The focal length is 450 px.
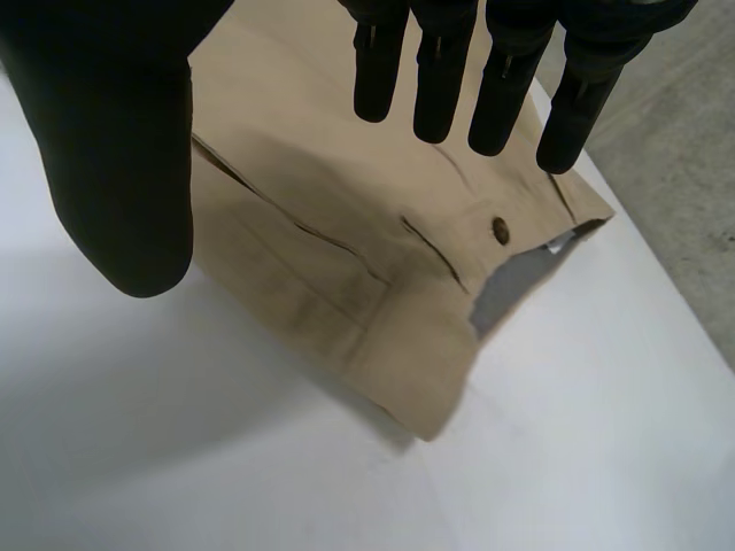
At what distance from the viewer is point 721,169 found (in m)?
0.536

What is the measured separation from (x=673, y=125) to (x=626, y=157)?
0.063 m

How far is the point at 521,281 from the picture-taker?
37.3 cm

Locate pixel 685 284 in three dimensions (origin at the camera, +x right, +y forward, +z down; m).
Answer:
(0.409, 0.570, 0.016)

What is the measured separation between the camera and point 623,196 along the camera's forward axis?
24.11 inches

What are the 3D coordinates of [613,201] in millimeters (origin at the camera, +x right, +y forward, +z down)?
(337, 605, -95)

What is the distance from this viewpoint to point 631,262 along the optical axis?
0.525 metres

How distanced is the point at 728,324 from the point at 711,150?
0.211 m

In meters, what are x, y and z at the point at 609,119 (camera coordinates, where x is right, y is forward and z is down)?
(0.339, 0.619, -0.209)

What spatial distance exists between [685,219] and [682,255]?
0.148 feet

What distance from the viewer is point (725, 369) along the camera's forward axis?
52.8 centimetres

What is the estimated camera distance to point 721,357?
54.7cm

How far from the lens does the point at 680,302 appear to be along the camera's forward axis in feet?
1.813

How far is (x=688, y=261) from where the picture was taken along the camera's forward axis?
1.854ft

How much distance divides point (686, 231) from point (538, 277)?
1.035ft

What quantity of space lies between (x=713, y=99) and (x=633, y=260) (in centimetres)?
21.7

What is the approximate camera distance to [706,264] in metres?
0.552
